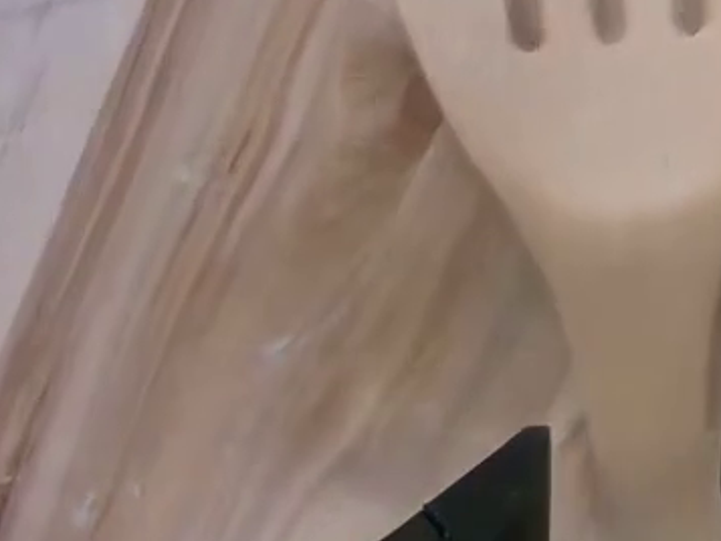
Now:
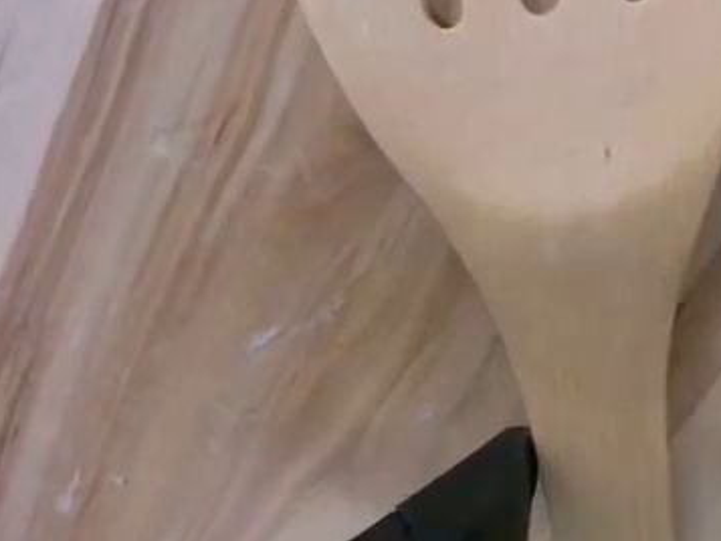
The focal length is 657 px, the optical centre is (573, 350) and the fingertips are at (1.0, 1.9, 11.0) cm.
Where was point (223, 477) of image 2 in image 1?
[237, 482]
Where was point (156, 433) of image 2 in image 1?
[173, 441]
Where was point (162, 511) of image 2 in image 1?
[172, 515]
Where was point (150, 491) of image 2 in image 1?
[167, 499]
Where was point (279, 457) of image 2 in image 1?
[292, 460]
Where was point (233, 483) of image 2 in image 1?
[245, 488]
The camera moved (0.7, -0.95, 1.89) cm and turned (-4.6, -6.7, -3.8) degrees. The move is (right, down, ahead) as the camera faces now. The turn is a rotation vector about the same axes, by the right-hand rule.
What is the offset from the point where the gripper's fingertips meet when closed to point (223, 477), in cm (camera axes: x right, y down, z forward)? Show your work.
In image 1: (237, 482)
Lens distortion: small
Without the rotation = (237, 482) rotated by (4.6, 6.7, 3.8) degrees = (326, 404)
Disparity in x = 326 - 223 = 103 px
Pixels from centre = 326 - 573 = -247 px
Depth = (focal length * move right - pixels from centre * move ahead) / disparity = (657 * 0.7 - (-247) * 1.89) / 103 = (459.9 - (-466.83)) / 103 = 926.73 / 103 = 9.0 cm
Right of the camera = (x - centre x) * depth / focal length = (223 - 573) * 9.0 / 657 = -4.8 cm
Down from the camera = (y - centre y) * depth / focal length = (477 - 350) * 9.0 / 657 = 1.7 cm
Offset = (right, down, depth) - fingertips = (-4.8, 1.7, 9.0) - (1.0, 1.9, 11.0) = (-5.8, -0.2, -2.0) cm
Between the fingers? no
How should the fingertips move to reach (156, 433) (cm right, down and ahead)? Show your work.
In image 1: (173, 441)
Lens distortion: small
Without the rotation = (173, 441) rotated by (4.6, 6.7, 3.8) degrees = (271, 361)
Disparity in x = 271 - 156 = 115 px
Pixels from centre = 271 - 573 = -302 px
Depth = (focal length * move right - pixels from centre * move ahead) / disparity = (657 * 0.7 - (-302) * 1.89) / 115 = (459.9 - (-570.78)) / 115 = 1030.68 / 115 = 9.0 cm
Right of the camera = (x - centre x) * depth / focal length = (156 - 573) * 9.0 / 657 = -5.7 cm
Down from the camera = (y - centre y) * depth / focal length = (433 - 350) * 9.0 / 657 = 1.1 cm
Offset = (right, down, depth) - fingertips = (-5.7, 1.1, 9.0) - (1.0, 1.9, 11.0) = (-6.7, -0.8, -2.0) cm
Between the fingers? no
